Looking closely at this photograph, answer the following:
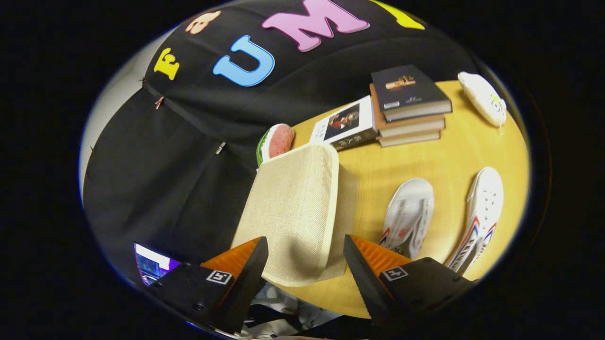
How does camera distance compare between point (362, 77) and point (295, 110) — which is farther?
point (295, 110)

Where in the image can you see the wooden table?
(453, 156)

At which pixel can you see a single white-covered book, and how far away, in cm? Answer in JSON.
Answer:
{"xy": [345, 123], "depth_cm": 42.9}

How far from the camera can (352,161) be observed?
0.43 meters

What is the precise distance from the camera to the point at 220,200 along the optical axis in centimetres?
101.7

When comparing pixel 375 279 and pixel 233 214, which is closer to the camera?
pixel 375 279

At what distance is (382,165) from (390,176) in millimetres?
43

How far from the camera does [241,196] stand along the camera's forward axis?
3.766 ft

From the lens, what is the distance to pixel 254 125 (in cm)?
94.9

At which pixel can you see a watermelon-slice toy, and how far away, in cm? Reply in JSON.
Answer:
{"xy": [276, 141], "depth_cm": 62.7}

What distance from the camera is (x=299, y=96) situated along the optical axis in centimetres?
69.4

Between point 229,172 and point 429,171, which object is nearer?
point 429,171

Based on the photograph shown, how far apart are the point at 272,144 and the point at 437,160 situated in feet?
1.88

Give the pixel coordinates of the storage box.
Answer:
(295, 208)

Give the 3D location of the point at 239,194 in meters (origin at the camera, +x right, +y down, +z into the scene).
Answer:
(-0.528, 0.165, 1.136)

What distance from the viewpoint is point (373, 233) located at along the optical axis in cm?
28.7

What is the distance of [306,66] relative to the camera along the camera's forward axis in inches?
20.65

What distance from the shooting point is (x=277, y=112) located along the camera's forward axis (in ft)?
2.69

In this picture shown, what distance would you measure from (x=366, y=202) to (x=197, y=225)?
1087 millimetres

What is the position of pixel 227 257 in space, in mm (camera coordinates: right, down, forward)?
(-60, 71, 92)

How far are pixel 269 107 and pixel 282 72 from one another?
26.5 centimetres
